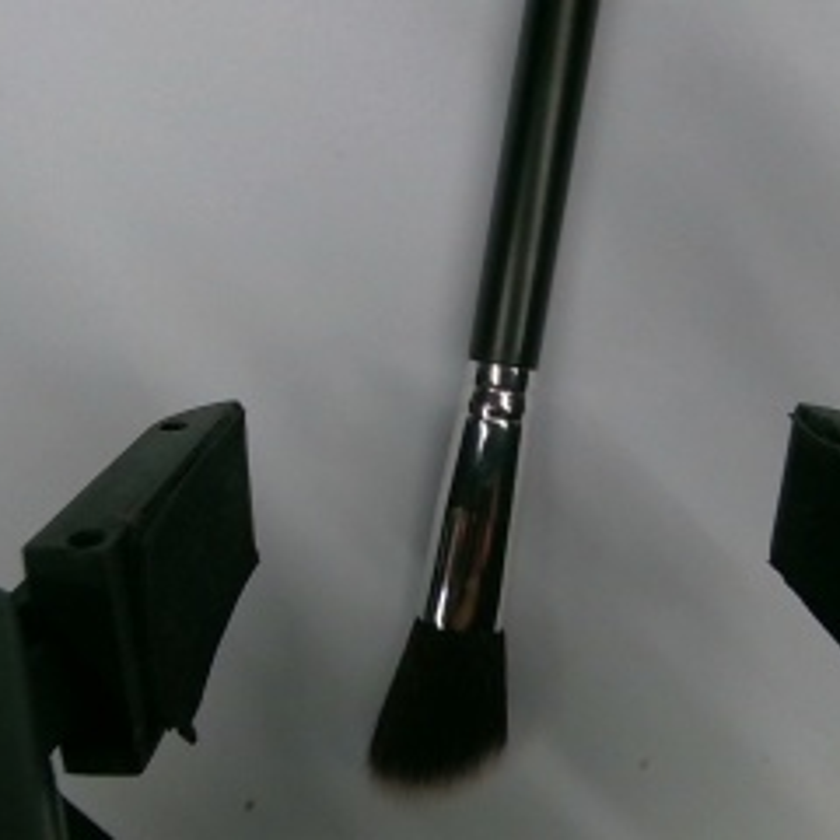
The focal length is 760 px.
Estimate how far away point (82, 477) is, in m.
0.139
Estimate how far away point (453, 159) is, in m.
0.131
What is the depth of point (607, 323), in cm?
13.4
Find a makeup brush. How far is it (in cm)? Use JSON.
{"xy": [439, 726], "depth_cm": 13.6}
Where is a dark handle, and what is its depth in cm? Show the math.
Position in the image: (502, 288)
Edge pixels: (497, 174), (566, 186)
Apparent span = √((566 - 497)² + (186 - 174)²) = 70 px
Physical span ≈ 1.1 cm
Distance = focal length · physical span / apparent span = 760 · 1.1 / 70 = 11.9 cm
